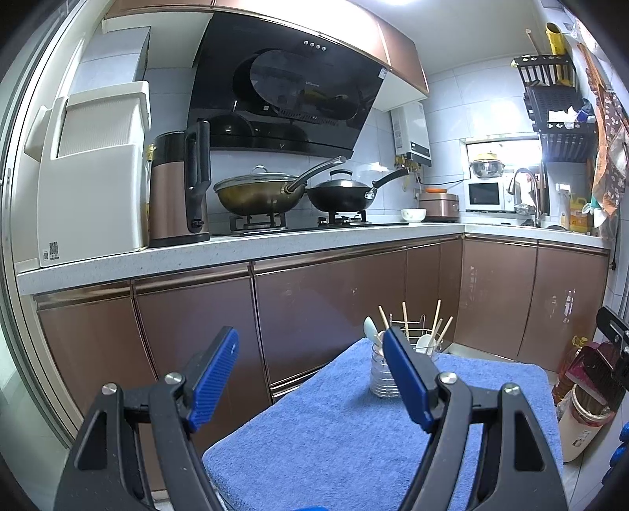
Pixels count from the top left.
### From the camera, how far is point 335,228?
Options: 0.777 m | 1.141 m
0.777 m

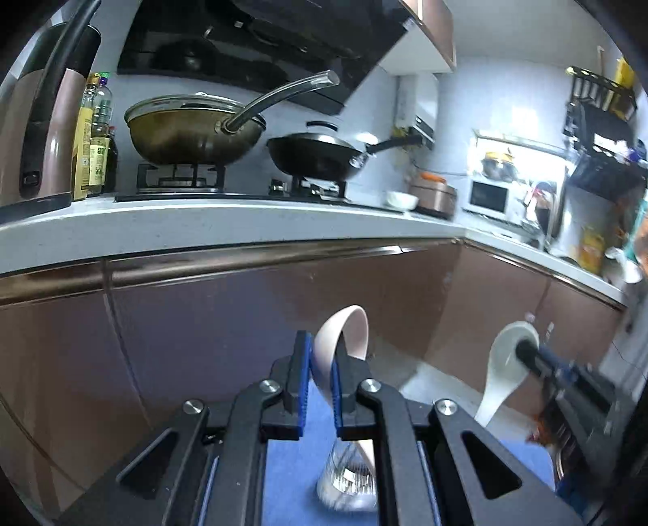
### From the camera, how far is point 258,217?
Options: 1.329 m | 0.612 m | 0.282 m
0.282 m

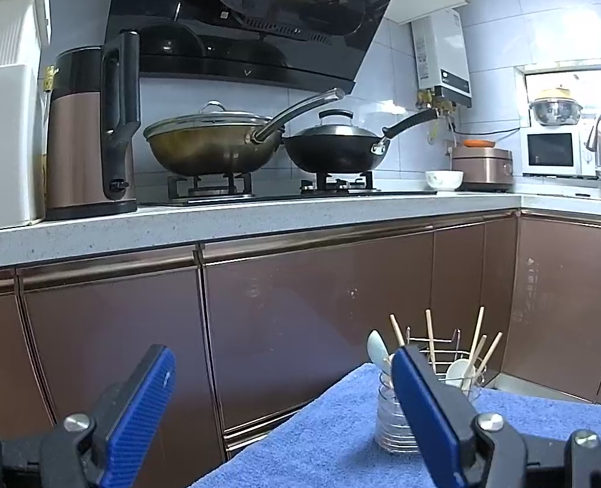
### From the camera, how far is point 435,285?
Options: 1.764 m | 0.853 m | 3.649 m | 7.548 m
0.853 m

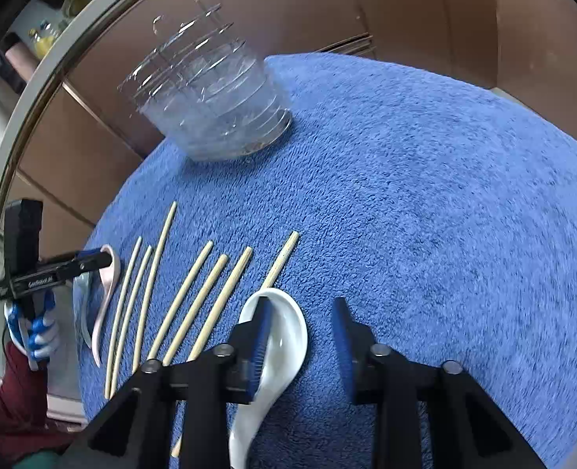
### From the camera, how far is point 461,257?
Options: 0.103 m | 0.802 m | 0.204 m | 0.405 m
0.103 m

